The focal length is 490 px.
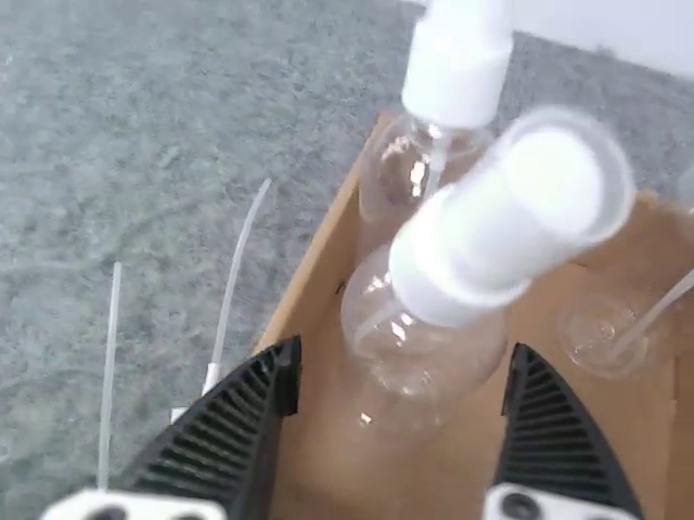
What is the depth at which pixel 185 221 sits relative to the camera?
25.1cm

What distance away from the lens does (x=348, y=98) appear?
299 mm

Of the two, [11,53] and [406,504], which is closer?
[406,504]

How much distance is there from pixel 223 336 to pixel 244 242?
0.165 ft

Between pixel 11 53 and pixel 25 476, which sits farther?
pixel 11 53

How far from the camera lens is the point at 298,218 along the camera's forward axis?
25.6 cm

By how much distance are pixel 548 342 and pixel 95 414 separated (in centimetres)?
20.7

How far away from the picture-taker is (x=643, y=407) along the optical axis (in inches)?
8.90

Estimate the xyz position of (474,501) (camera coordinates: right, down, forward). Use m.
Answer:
(0.048, 0.098, 0.200)

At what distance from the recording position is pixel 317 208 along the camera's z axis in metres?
0.26

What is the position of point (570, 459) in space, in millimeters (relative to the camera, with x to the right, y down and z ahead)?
(35, 32, 80)

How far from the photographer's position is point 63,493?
0.18m

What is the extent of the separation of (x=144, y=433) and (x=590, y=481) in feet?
0.59

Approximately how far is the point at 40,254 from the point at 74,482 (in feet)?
0.36

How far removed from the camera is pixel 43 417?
19.8 cm

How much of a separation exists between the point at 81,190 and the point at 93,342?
3.45 inches

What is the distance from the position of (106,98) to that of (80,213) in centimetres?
8.3

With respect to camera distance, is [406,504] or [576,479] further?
[406,504]

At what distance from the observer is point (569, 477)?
0.08 m

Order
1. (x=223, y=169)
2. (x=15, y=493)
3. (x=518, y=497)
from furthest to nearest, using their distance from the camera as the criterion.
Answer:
(x=223, y=169) > (x=15, y=493) > (x=518, y=497)

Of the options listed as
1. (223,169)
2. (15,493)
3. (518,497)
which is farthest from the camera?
(223,169)

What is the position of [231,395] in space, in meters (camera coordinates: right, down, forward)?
(-0.027, 0.029, 0.105)

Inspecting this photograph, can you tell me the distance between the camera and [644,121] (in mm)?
344
